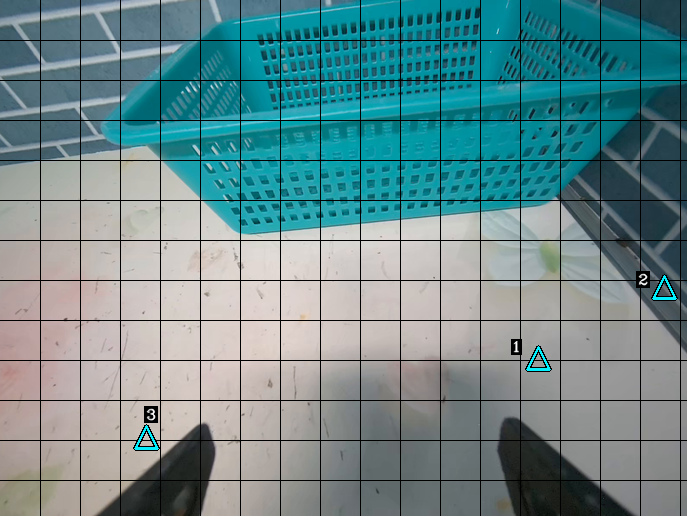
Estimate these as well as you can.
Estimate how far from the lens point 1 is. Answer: ~16.7 centimetres.
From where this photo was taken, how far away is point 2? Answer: ~24.0 centimetres.
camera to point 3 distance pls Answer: ~16.2 centimetres.
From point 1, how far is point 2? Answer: ~17.6 centimetres.
